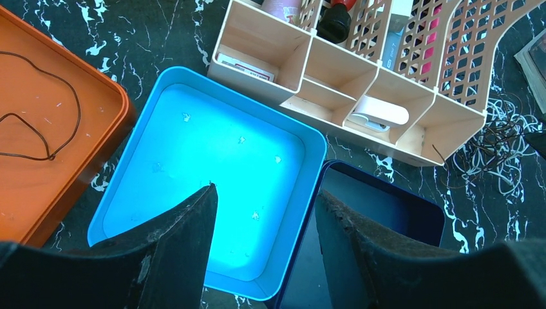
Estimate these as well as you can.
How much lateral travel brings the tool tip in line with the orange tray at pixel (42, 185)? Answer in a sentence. The lateral offset of the orange tray at pixel (42, 185) from the gripper fingertips is 21.4 cm to the left.
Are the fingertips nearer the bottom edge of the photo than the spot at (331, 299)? No.
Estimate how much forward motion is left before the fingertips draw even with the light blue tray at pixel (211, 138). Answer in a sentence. Looking down the gripper's axis, the fingertips are behind the light blue tray at pixel (211, 138) by 13.8 cm.
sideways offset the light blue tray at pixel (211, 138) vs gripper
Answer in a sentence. The left/right gap between the gripper fingers and the light blue tray at pixel (211, 138) measures 6.2 cm to the left.
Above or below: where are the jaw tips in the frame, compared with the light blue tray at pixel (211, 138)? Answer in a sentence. The jaw tips appear below the light blue tray at pixel (211, 138) in the frame.
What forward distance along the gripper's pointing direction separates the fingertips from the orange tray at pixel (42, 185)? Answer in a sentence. The fingertips would come level with the orange tray at pixel (42, 185) after a forward move of 6.7 cm.
